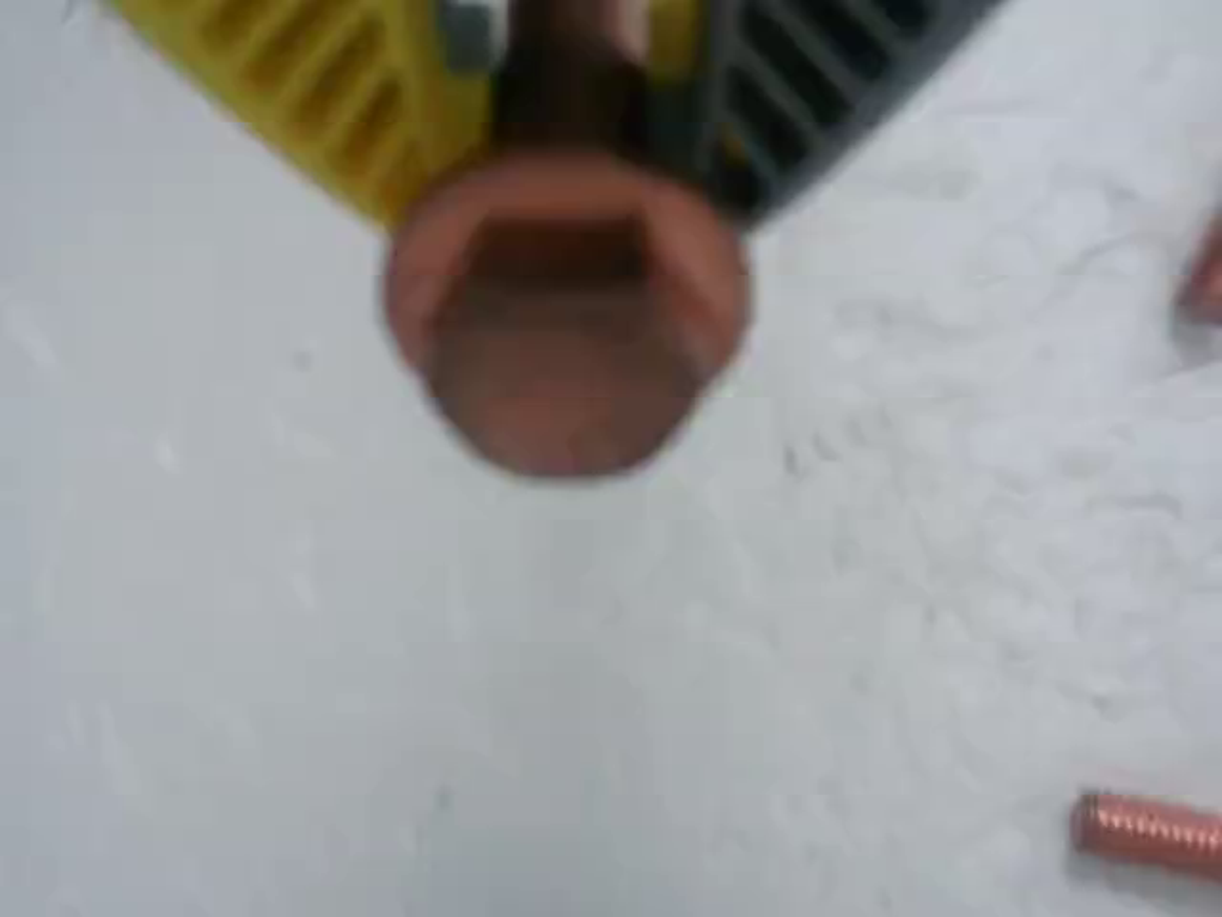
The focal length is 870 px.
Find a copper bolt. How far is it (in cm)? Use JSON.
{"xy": [1148, 831], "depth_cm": 22.8}
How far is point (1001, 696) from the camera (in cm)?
24.0
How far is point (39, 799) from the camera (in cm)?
25.0
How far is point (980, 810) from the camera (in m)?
0.24
